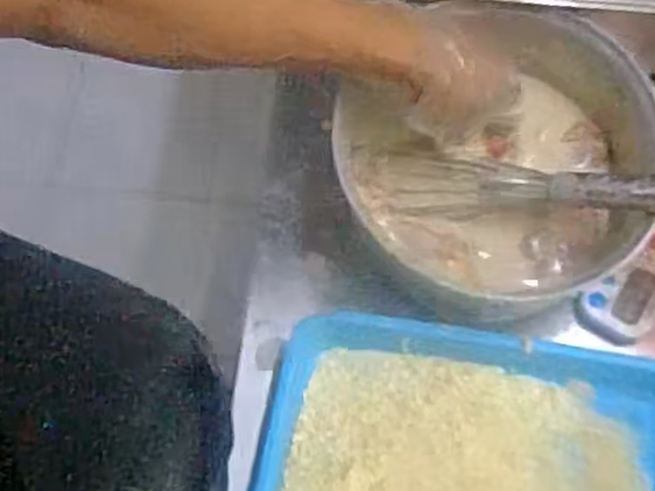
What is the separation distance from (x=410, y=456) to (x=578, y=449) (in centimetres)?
12.4

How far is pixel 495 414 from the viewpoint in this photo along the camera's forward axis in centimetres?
63.9

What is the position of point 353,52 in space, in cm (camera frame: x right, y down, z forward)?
(1.6, -11.7, 50.4)

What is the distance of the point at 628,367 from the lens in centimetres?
61.6

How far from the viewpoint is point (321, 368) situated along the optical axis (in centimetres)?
65.9

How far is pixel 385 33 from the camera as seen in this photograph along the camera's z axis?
1.667 ft

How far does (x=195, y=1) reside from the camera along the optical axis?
449 mm

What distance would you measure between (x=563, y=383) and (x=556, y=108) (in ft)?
0.719

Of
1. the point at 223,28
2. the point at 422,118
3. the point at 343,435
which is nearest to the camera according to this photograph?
the point at 223,28

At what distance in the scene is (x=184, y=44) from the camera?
463mm

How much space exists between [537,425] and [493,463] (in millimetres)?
44

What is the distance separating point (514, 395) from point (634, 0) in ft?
1.000

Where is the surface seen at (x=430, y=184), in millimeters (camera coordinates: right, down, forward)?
(80, -48, 646)

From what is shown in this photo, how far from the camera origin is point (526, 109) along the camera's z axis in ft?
2.226

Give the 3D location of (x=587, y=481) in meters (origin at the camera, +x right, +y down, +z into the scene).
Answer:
(0.191, 0.171, 0.622)

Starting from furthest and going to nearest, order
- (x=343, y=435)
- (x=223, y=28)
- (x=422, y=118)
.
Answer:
(x=343, y=435), (x=422, y=118), (x=223, y=28)

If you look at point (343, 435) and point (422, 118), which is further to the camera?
point (343, 435)

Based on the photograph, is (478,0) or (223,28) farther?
(478,0)

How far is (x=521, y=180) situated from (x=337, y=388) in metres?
0.209

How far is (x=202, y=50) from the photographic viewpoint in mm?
470

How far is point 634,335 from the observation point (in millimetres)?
660
